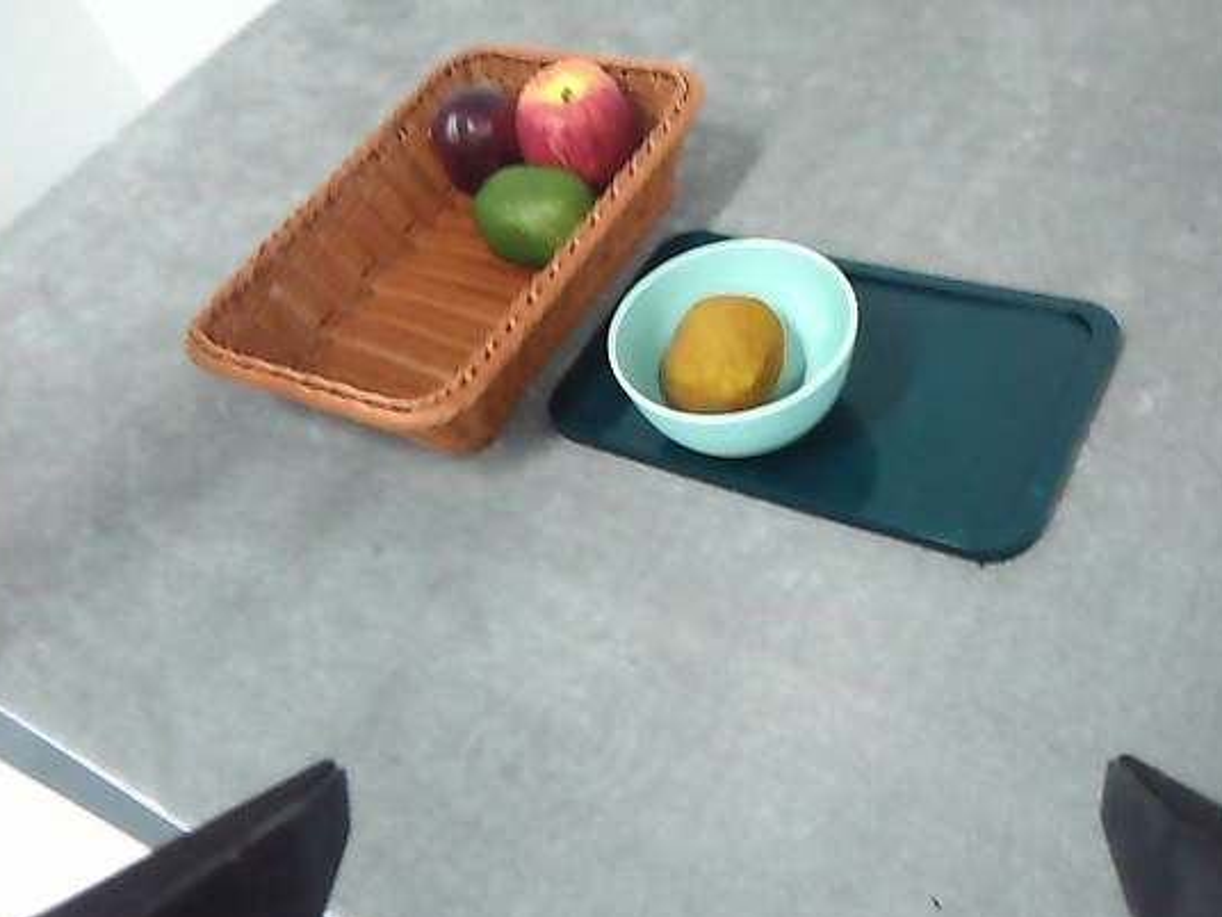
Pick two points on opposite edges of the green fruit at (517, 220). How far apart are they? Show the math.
Real size ≈ 6.3 cm
Endpoints: (490, 248), (567, 171)
Apparent size = √((567 − 490)² + (248 − 171)²) = 109 px
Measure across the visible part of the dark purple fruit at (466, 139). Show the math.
Real size ≈ 5.1 cm
Endpoints: (437, 152), (513, 120)
Apparent size = √((513 − 437)² + (152 − 120)²) = 82 px
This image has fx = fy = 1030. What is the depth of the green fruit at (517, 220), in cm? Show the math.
Distance = focal length × real size ÷ apparent size = 1030 × 6.3 ÷ 109 = 59.5 cm
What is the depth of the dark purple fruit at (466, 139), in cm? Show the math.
Distance = focal length × real size ÷ apparent size = 1030 × 5.1 ÷ 82 = 64.1 cm
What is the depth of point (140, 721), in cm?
49.4
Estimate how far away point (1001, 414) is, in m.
0.499
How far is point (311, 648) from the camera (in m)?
0.499
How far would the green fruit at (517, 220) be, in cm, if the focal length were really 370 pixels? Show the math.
Distance = focal length × real size ÷ apparent size = 370 × 6.3 ÷ 109 = 21.4 cm
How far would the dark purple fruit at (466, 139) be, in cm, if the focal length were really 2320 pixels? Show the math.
Distance = focal length × real size ÷ apparent size = 2320 × 5.1 ÷ 82 = 144.3 cm
